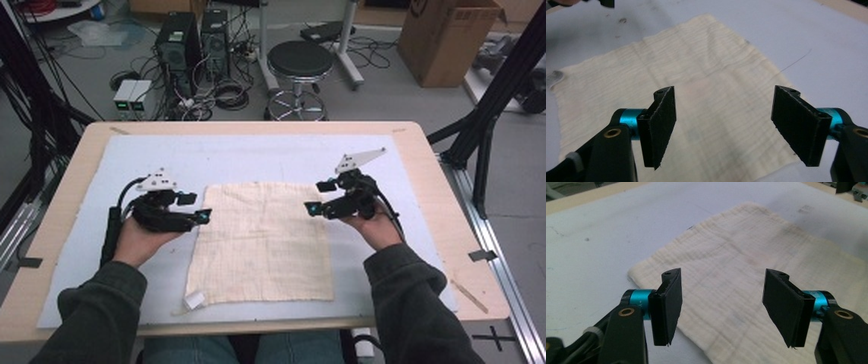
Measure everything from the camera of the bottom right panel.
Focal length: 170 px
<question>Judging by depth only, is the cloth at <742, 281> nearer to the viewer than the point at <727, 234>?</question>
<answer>yes</answer>
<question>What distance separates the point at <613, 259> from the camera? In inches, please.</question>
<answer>about 9 inches</answer>
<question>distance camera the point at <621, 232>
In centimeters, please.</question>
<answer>about 25 centimeters</answer>
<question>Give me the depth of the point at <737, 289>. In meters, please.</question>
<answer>about 0.21 meters</answer>
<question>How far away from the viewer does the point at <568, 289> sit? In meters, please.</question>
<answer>about 0.19 meters</answer>
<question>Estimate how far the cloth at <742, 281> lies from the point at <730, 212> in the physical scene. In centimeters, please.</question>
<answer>about 17 centimeters</answer>
